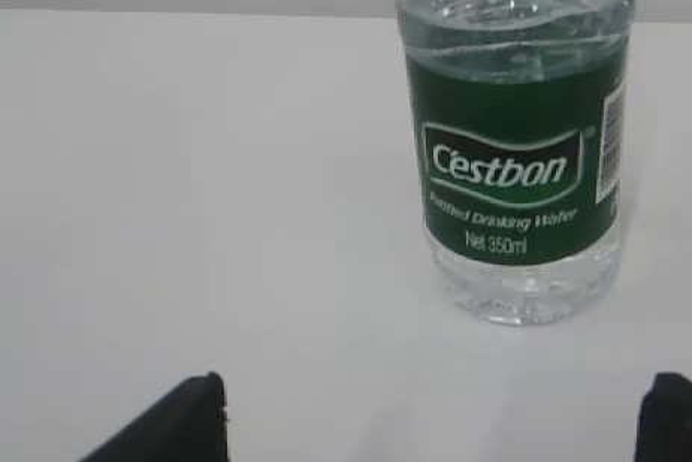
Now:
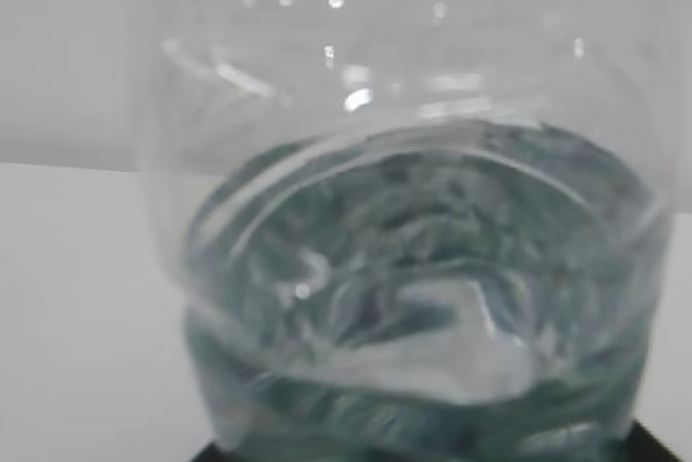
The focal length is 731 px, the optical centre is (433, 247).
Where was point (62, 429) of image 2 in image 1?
[275, 178]
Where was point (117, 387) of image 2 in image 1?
[303, 155]
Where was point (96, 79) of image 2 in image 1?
out of view
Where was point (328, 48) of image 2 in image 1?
out of view
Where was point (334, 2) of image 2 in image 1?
out of view
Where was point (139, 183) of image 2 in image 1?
[275, 26]
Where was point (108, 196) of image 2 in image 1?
[256, 36]
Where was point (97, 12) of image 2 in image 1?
out of view
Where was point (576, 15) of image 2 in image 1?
out of view
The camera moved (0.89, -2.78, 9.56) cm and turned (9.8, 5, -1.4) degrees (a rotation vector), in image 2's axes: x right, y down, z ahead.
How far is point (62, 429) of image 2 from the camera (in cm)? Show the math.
Same point in image 1: (275, 178)
Lens distortion: small
With the camera's turn undone = (275, 178) rotated by (-9.8, -5, 1.4) degrees = (207, 299)
Shift in x = 207 - 62 = 145 px
Pixels from centre = 207 - 433 = -226 px
Depth = (focal length * move right - pixels from centre * move ahead) / shift = (731 * 0.89 - (-226) * 9.56) / 145 = (650.59 - (-2160.56)) / 145 = 2811.15 / 145 = 19.4 cm
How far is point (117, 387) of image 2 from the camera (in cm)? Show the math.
Same point in image 1: (303, 155)
Lens distortion: small
With the camera's turn undone = (303, 155) rotated by (-9.8, -5, 1.4) degrees = (238, 276)
Shift in x = 238 - 117 = 121 px
Pixels from centre = 238 - 433 = -195 px
Depth = (focal length * move right - pixels from centre * move ahead) / shift = (731 * 0.89 - (-195) * 9.56) / 121 = (650.59 - (-1864.2)) / 121 = 2514.79 / 121 = 20.8 cm
